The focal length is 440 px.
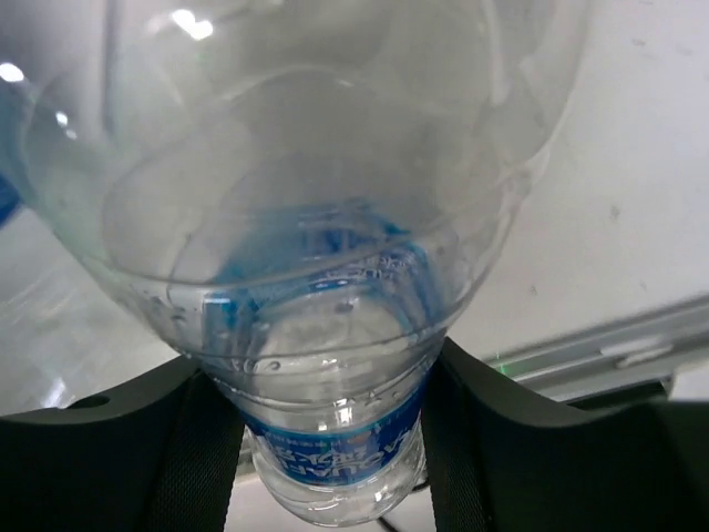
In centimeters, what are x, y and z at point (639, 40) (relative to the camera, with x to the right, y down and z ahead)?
(8.1, -6.6, 12.2)

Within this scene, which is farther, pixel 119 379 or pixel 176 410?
pixel 119 379

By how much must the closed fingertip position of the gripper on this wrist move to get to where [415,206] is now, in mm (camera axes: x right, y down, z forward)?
(29, -41, 10)

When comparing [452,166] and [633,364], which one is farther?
[633,364]

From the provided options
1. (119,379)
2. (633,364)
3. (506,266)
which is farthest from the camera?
(633,364)

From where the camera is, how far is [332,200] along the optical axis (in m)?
0.154

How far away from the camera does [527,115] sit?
0.137 m

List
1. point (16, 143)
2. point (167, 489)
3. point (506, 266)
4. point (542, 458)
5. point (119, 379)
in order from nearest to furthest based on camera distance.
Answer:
1. point (542, 458)
2. point (167, 489)
3. point (16, 143)
4. point (506, 266)
5. point (119, 379)

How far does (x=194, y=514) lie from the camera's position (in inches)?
3.53

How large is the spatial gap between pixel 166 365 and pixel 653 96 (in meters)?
0.161

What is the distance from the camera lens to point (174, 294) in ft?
0.574

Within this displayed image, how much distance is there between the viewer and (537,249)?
0.609ft

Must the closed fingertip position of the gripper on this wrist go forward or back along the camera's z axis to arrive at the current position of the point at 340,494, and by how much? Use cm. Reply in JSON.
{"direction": "back", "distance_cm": 3.3}

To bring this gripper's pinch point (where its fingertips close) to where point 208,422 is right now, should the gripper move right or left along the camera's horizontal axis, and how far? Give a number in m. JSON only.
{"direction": "left", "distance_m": 0.027}

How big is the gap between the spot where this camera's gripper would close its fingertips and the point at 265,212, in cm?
4.6

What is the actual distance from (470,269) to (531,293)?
0.138 ft

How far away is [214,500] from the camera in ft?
0.334

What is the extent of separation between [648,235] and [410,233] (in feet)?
0.346

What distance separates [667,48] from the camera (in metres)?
0.124

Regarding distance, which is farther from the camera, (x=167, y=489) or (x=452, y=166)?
(x=452, y=166)

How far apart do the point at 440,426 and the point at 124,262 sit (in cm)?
13.4

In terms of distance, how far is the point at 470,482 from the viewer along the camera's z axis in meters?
0.077

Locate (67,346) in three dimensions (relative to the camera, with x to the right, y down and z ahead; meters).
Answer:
(-0.141, 0.036, 0.210)

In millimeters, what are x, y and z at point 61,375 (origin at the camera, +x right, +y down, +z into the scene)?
(-157, 55, 229)

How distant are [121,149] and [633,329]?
0.860 feet

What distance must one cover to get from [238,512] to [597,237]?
16.41 inches

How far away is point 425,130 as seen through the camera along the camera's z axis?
0.137 m
